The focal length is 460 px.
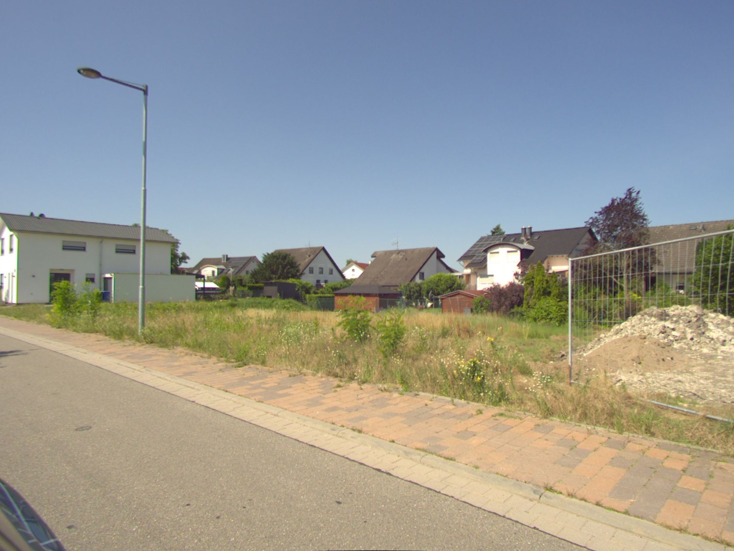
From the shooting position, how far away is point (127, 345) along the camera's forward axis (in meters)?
10.8

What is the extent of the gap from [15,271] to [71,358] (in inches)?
1342

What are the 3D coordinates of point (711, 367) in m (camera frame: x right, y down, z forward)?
(6.57, 1.70, 8.62)

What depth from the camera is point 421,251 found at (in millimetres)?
73365

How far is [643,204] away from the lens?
96.7 feet

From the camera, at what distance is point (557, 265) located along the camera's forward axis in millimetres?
53579

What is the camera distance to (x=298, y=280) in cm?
7494

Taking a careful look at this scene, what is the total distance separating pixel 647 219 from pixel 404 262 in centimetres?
4501

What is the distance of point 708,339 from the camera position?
11716mm

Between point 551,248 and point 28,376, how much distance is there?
55.5m

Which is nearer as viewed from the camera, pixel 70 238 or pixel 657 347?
pixel 657 347

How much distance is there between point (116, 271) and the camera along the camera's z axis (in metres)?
41.1

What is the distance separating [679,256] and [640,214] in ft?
64.3

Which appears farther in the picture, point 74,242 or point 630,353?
point 74,242

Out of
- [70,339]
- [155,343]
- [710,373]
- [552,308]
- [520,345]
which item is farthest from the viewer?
[552,308]

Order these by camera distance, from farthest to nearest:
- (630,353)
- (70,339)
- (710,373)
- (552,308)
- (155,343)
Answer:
(552,308) → (70,339) → (155,343) → (630,353) → (710,373)

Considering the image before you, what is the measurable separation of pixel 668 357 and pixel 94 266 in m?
42.7

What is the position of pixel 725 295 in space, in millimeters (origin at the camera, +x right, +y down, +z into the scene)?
(20185, 1110, 25412)

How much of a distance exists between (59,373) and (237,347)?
3321mm

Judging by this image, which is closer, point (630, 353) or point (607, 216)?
point (630, 353)

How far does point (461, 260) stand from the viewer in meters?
63.5

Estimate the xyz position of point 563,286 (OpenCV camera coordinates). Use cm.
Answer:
(1674, 88, 3868)

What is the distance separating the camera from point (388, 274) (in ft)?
238
